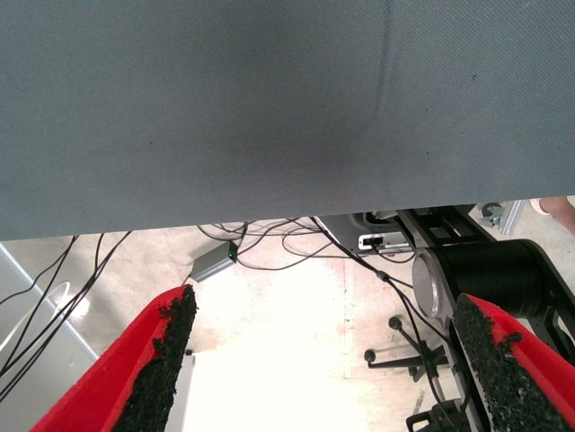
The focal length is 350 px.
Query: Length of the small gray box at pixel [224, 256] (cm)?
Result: 22.0
